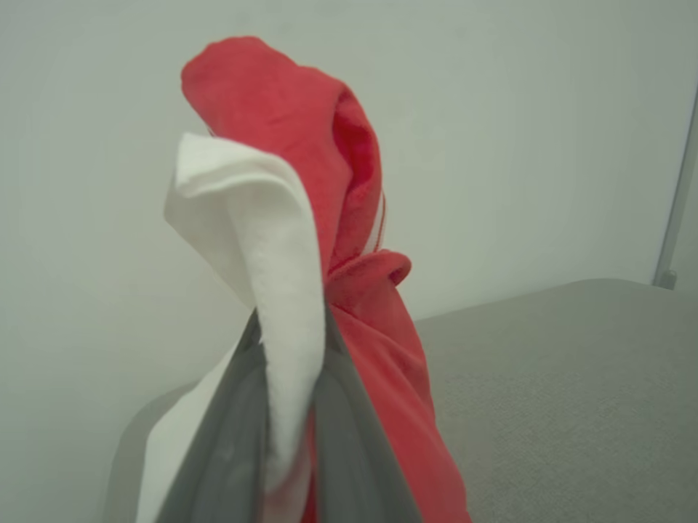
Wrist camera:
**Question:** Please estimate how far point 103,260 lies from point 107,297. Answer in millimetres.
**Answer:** 53 millimeters

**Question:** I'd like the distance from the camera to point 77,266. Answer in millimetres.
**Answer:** 425 millimeters

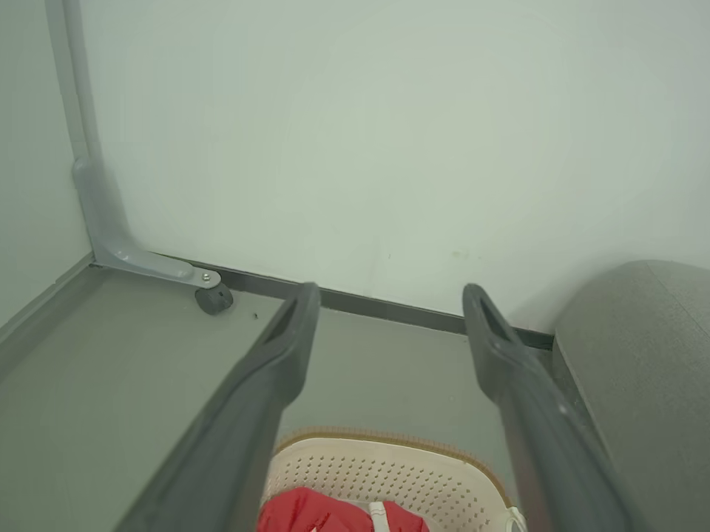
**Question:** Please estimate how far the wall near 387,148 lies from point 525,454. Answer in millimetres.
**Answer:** 544 millimeters

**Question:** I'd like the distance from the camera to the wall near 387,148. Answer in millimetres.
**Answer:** 564 millimeters

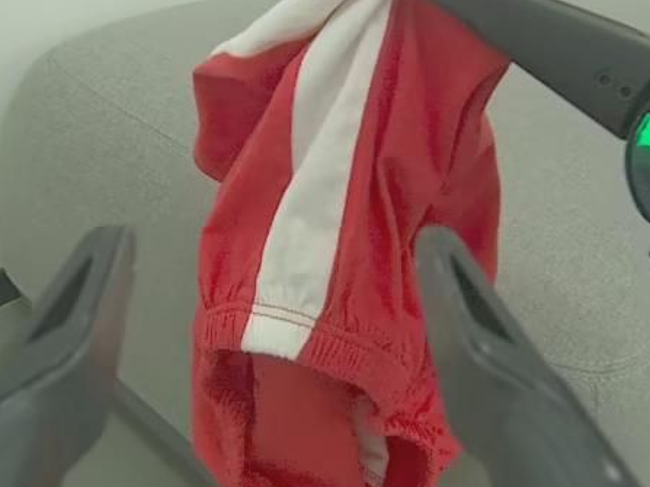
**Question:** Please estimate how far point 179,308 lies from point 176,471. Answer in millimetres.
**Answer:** 230 millimeters

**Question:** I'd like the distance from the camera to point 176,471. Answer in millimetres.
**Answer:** 653 millimeters

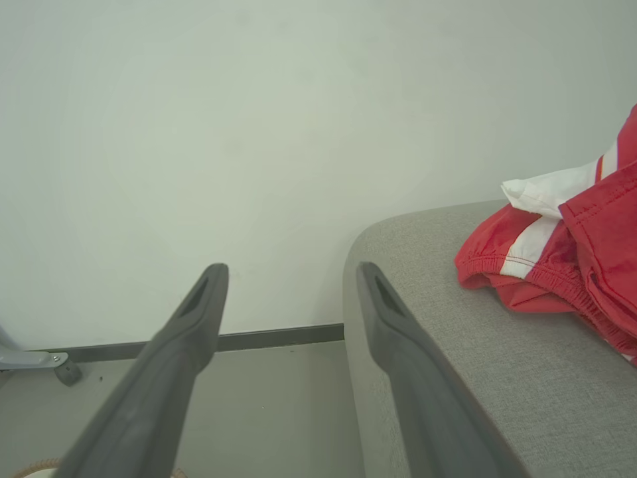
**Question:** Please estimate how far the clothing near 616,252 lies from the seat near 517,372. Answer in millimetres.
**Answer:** 107 millimeters

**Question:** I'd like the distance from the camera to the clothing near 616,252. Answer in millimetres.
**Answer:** 219 millimeters

